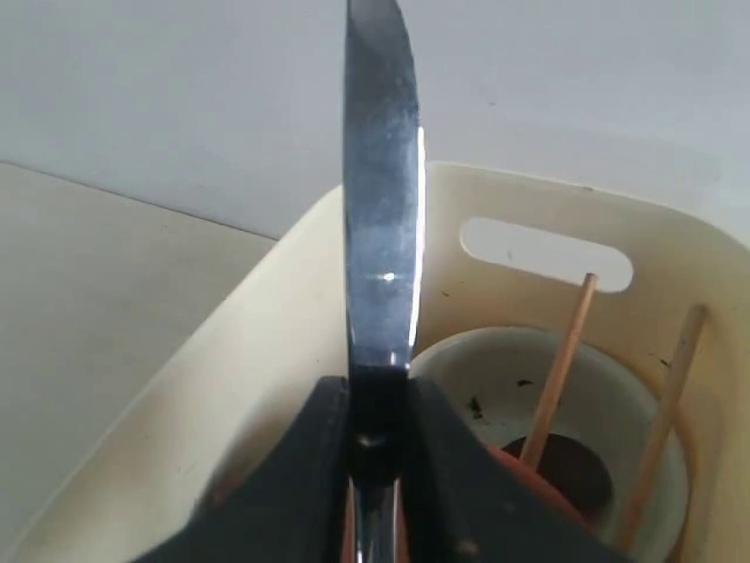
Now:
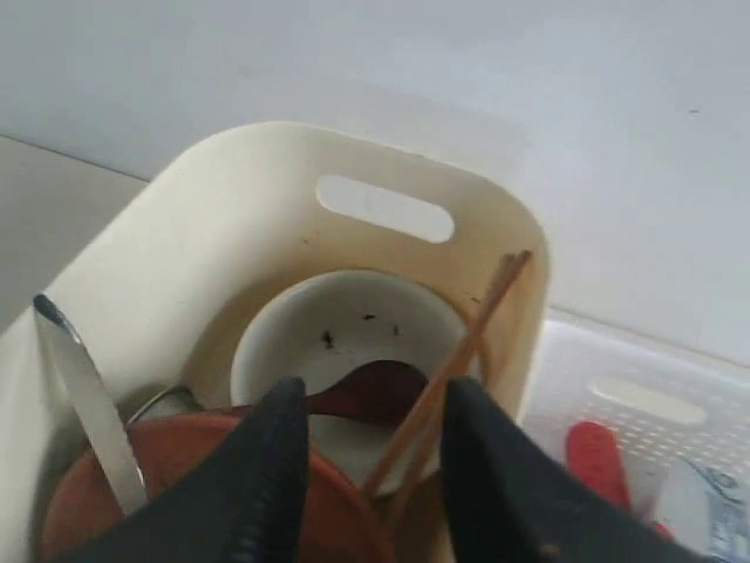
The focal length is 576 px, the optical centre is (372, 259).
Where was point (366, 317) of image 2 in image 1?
[521, 383]
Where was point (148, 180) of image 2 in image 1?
[277, 238]
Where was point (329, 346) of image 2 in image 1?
[478, 416]
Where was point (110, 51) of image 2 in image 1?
[244, 111]
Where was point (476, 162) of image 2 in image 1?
[651, 194]
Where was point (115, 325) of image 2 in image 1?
[247, 393]
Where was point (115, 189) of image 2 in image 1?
[247, 249]
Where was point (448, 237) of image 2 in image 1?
[625, 285]
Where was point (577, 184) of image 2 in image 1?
out of view
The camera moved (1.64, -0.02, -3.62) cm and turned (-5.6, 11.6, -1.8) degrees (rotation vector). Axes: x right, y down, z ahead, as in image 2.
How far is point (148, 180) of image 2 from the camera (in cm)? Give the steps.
Match in image 1: (277, 238)
Lens distortion: small
Corrected for the turn = (277, 238) rotated by (5.6, -11.6, 1.8) degrees = (151, 173)
Shift in y = 173 - 180 = -7 px, too small to triangulate
Estimated depth ≈ 47.1 cm
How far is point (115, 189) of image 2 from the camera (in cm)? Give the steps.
Match in image 1: (247, 249)
Lens distortion: small
Corrected for the turn = (247, 249) rotated by (5.6, -11.6, 1.8) degrees = (117, 183)
Shift in y = 183 - 189 = -6 px, too small to triangulate
Estimated depth ≈ 46.3 cm
